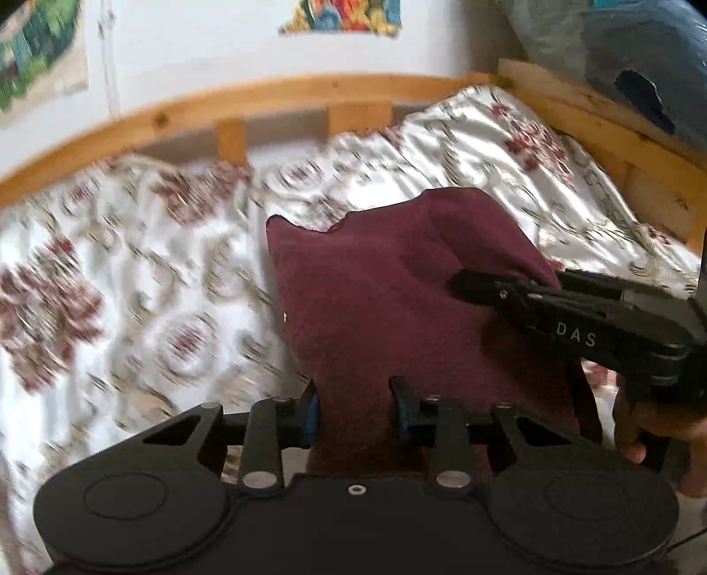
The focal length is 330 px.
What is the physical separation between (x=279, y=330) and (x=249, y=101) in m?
0.38

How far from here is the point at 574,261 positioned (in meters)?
0.31

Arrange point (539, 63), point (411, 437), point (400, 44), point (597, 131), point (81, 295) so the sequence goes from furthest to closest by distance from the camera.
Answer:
1. point (400, 44)
2. point (539, 63)
3. point (597, 131)
4. point (81, 295)
5. point (411, 437)

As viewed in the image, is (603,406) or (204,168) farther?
(204,168)

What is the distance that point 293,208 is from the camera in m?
0.39

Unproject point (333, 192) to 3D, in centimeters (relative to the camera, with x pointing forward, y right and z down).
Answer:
(41.6, -3.2, -14.9)

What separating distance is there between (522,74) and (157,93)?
68.9 centimetres

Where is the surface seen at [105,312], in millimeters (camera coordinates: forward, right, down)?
(288, -280, 6)

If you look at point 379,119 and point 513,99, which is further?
point 379,119

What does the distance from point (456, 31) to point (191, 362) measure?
761 millimetres

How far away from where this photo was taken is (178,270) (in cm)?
34.0

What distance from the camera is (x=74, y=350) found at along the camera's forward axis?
245 millimetres

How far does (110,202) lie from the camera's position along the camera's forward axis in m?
0.35

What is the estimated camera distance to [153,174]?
1.324ft

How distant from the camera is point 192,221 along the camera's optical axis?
0.40 m

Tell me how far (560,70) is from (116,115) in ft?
2.51

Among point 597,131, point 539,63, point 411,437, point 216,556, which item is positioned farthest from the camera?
point 539,63

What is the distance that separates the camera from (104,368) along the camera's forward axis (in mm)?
250

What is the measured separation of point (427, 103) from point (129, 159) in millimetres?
527

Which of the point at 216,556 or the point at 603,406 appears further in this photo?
the point at 603,406

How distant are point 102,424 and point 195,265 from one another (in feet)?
0.68

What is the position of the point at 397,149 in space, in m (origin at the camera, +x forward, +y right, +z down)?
(0.447, 0.057, -0.231)

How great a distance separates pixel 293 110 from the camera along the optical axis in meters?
0.47
